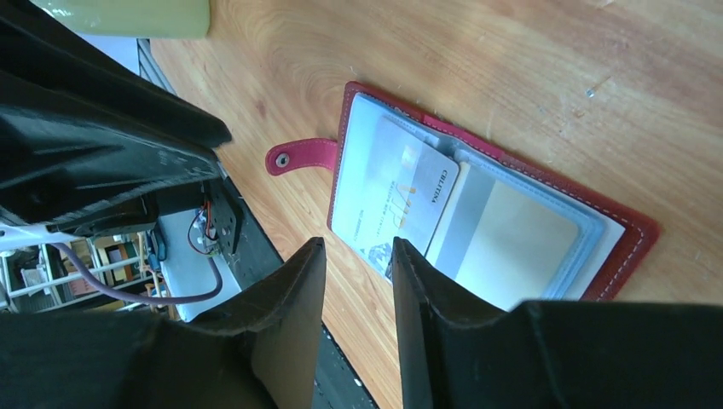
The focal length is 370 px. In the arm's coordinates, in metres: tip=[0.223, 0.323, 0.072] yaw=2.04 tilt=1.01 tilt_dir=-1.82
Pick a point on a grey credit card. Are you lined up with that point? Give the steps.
Grey credit card: at (410, 174)
Going straight down, the gripper lands at: (424, 220)
Gap right in the image ≈ -0.008 m
Gap up in the image ≈ 0.022 m
Image right, in the arm's axes = (cos(yaw), sin(yaw)) = (cos(2.04), sin(2.04)) = (-0.452, 0.892)
Image up, in the arm's axes = (-sin(yaw), cos(yaw)) = (-0.892, -0.452)
Move = gap right × image right + gap up × image up = -0.008 × (-0.452, 0.892) + 0.022 × (-0.892, -0.452) = (-0.016, -0.017) m
Goal = tip + move = (0.223, 0.323) + (-0.016, -0.017) = (0.207, 0.306) m
Distance to move = √((-0.016)² + (-0.017)²) = 0.023 m
Lined up (within 0.02 m)? 0.023 ≥ 0.02, so no
